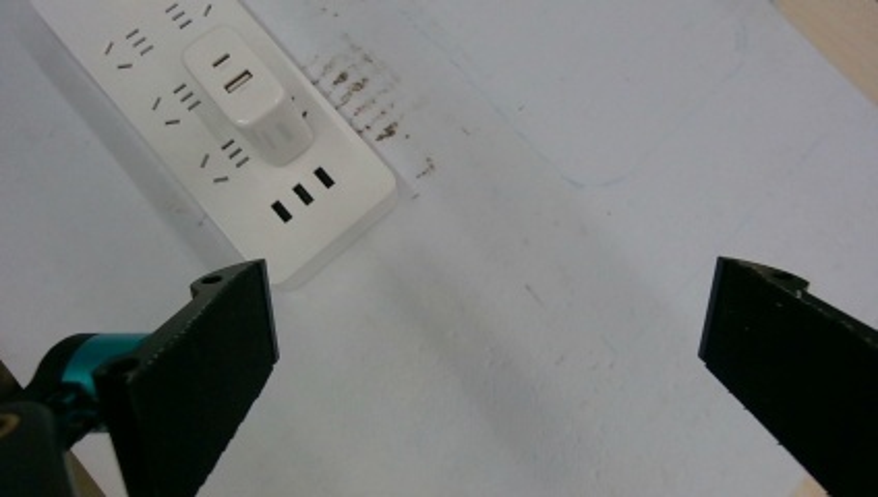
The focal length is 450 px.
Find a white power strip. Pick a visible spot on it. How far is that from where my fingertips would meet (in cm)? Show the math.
Where the fingertips would meet: at (474, 274), depth ≈ 11.2 cm
White power strip: at (288, 181), depth ≈ 23.3 cm
Forward = object depth - fingertip depth = 23.3 - 11.2 = 12.1 cm
Right of the fingertips ≈ -8.6 cm
Down from the fingertips ≈ -4.1 cm
Distance = √(forward² + right² + down²) = √(12.1² + (-8.6)² + (-4.1)²) = 15.4 cm
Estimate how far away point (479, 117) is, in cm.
27.8
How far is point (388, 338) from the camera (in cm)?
25.0
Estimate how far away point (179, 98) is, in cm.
23.7
